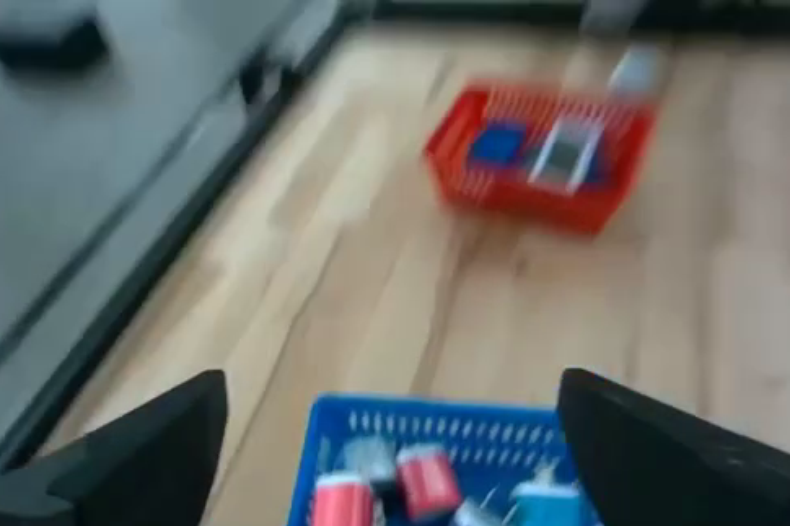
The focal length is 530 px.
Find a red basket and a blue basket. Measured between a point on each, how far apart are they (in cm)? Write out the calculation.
Red basket: pixel (479, 188), depth ≈ 40.3 cm
Blue basket: pixel (500, 440), depth ≈ 28.9 cm
Difference in the image plane ≈ 16.3 cm
Depth difference = 40.3 − 28.9 = 11.4 cm
Straight-line distance = √(difference in the image plane² + depth difference²) = √(16.3² + 11.4²) = 19.9 cm
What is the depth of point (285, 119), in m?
0.561
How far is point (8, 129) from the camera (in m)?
2.309
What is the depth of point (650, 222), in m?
0.402
